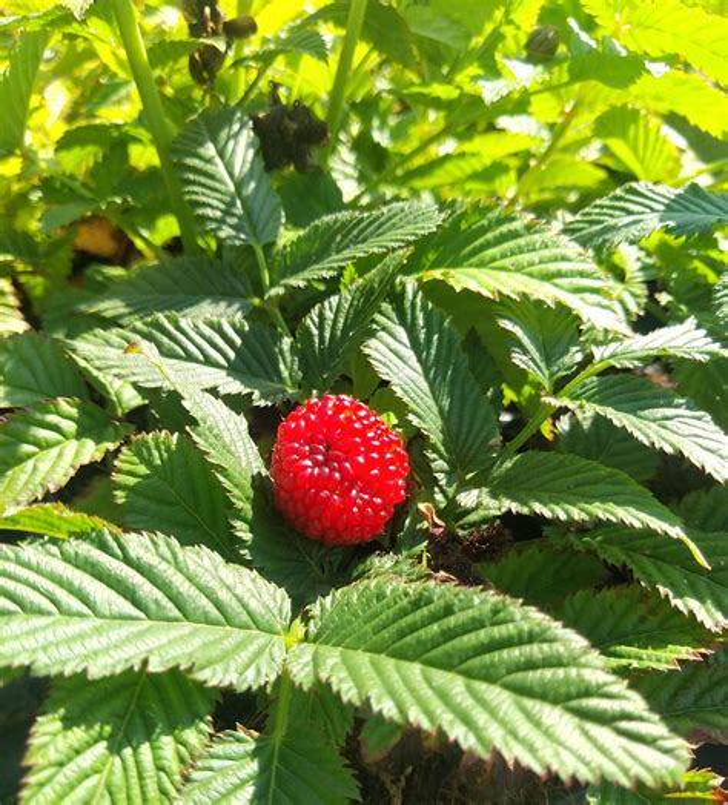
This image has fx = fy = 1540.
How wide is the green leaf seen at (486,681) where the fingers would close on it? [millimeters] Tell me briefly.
The green leaf seen at (486,681) is roughly 21 mm across.

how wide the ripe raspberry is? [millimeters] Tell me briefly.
Width-wise, the ripe raspberry comes in at 22 mm.

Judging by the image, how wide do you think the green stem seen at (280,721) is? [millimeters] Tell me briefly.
The real width of the green stem seen at (280,721) is roughly 2 mm.

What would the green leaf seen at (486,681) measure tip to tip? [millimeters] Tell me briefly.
End to end, the green leaf seen at (486,681) spans about 54 mm.

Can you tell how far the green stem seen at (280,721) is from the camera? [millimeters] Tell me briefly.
The camera sees the green stem seen at (280,721) at a depth of 225 mm.

